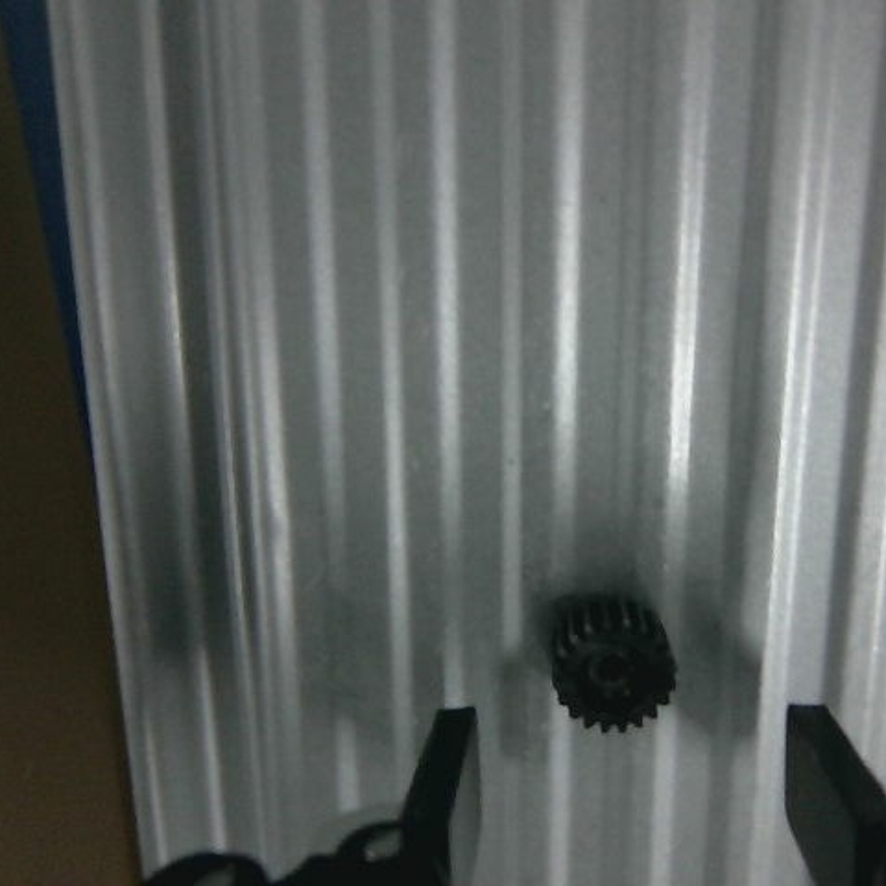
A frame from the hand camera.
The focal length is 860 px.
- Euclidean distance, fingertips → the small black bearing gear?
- Around 0.8 in to the small black bearing gear.
